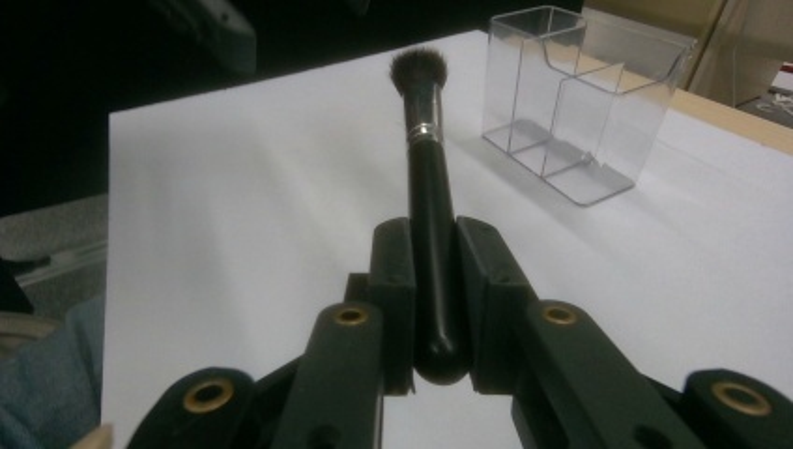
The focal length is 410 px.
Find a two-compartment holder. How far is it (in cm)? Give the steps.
Pixel: (563, 141)
Opposite edges: (487, 82), (654, 130)
Size in pixels = √((654 - 487)² + (130 - 82)²) = 174 px
Actual size ≈ 12.8 cm
Distance = focal length × actual size / size in pixels = 410 × 12.8 / 174 = 30.2 cm
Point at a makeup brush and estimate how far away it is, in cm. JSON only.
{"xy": [442, 362], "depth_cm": 7.2}
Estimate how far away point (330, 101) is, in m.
0.45
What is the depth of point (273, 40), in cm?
75.1
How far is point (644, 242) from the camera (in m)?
0.27
